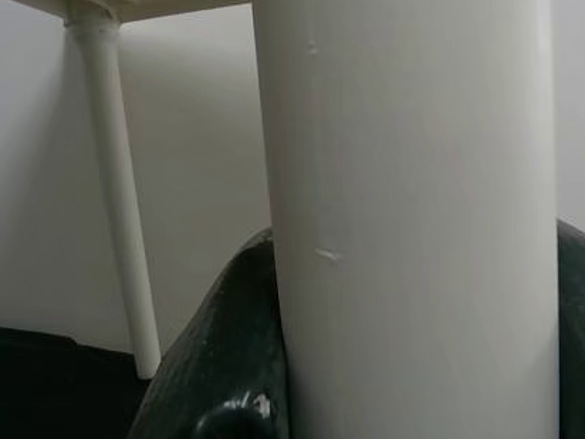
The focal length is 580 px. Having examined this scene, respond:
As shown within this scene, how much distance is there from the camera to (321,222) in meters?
0.062

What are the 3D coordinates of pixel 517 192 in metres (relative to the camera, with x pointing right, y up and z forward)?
(0.025, 0.003, 0.061)

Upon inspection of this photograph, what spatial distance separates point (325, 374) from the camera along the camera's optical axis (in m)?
0.065

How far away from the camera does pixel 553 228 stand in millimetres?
65

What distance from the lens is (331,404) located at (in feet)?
0.214

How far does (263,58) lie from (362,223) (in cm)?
2.3

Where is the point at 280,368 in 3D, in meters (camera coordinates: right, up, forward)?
(-0.001, -0.017, 0.066)

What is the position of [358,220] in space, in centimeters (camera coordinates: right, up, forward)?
(0.7, 0.0, 6.1)

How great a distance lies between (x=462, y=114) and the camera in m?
0.058

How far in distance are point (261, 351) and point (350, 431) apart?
13mm

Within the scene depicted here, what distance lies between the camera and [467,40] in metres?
0.057

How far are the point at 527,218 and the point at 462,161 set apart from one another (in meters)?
0.010

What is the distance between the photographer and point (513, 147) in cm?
6.0

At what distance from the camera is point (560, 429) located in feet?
0.219

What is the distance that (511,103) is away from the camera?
6.0 cm

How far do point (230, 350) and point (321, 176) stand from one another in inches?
0.85
